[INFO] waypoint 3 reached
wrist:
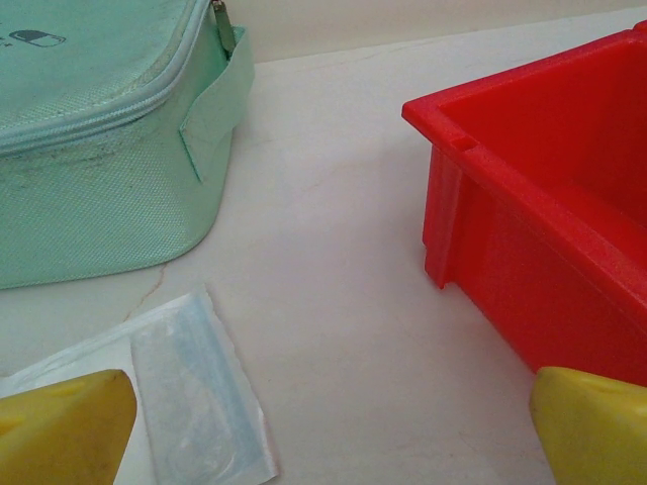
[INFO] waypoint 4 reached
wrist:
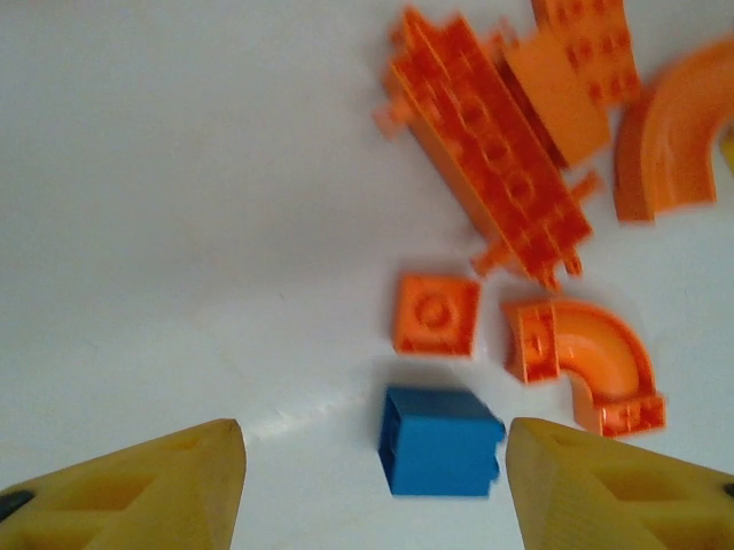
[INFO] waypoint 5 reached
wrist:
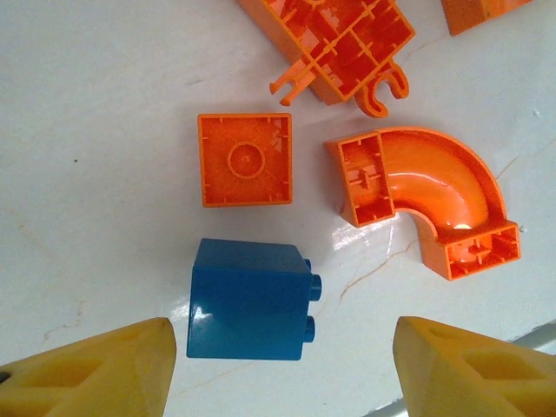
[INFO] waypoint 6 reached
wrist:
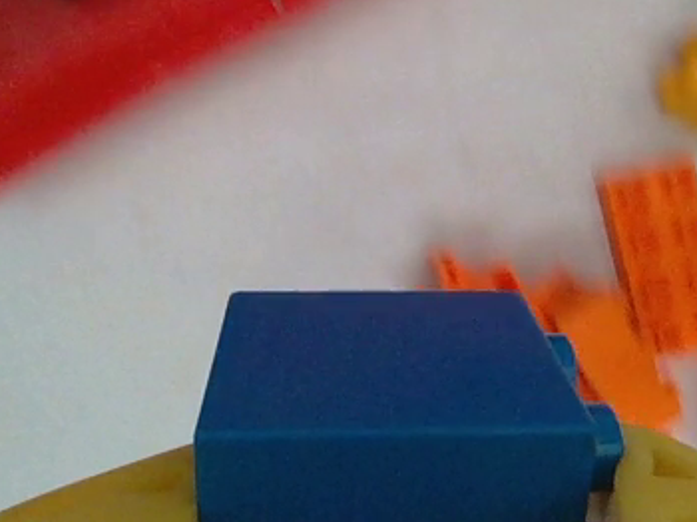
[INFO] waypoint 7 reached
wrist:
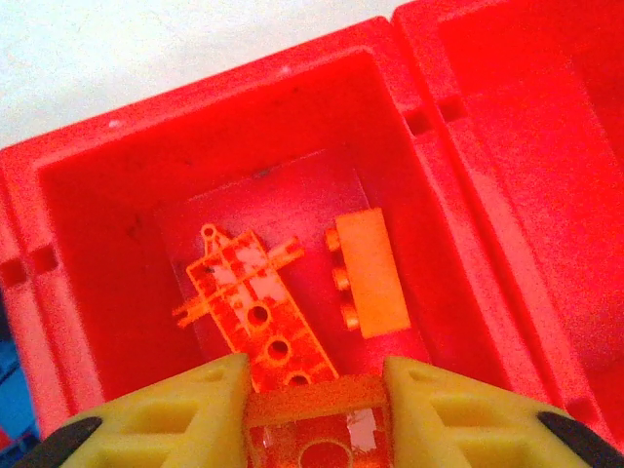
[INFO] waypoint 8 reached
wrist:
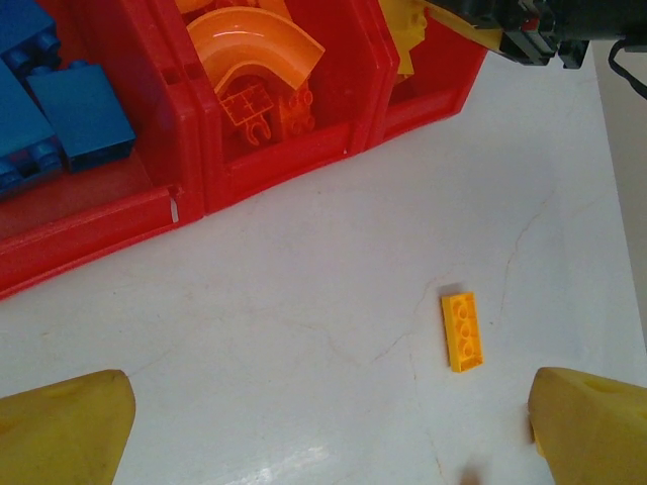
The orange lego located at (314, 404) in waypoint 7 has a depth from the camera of 0.082 metres.
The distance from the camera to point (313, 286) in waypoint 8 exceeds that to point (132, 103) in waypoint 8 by 0.087 metres.
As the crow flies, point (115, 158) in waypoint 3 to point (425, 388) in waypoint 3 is 0.165 metres.
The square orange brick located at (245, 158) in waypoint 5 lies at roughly 0.122 metres from the camera.
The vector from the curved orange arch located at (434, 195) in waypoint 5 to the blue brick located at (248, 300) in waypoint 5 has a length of 0.081 metres.
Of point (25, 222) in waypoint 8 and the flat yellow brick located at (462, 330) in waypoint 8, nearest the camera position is point (25, 222) in waypoint 8.
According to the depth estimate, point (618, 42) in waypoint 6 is 0.254 metres from the camera.
